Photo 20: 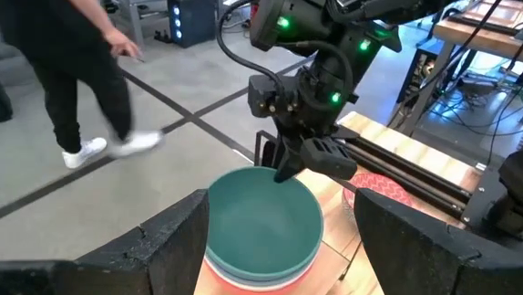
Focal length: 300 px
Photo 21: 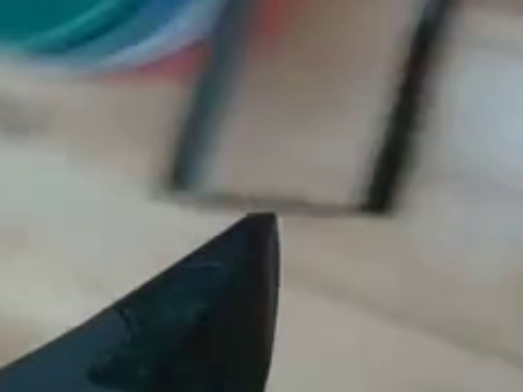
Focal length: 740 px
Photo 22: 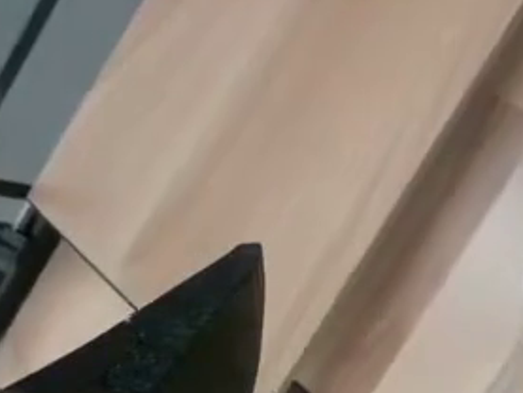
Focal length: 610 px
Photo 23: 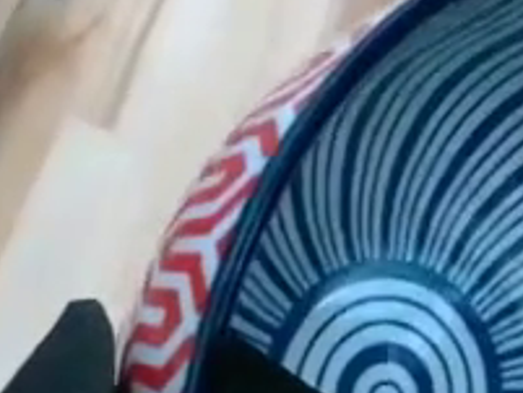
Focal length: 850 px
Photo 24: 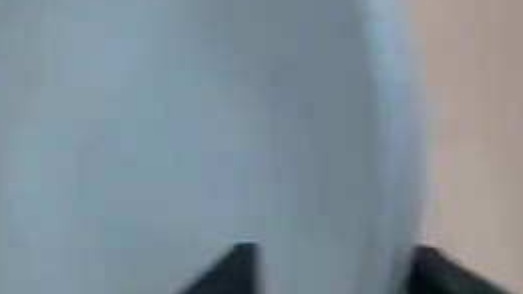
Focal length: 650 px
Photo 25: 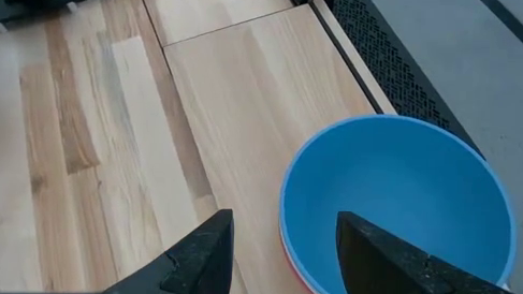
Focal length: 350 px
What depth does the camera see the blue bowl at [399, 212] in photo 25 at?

about 0.274 m

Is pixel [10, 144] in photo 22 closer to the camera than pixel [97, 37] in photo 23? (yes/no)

no

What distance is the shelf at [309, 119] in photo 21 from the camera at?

about 0.322 m

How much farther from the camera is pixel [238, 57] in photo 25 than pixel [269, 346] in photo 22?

0.153 m

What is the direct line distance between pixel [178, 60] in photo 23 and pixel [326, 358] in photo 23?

about 0.254 m

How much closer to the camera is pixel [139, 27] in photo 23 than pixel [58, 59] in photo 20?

0.724 m

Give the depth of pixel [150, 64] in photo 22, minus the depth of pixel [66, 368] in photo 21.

0.283 m

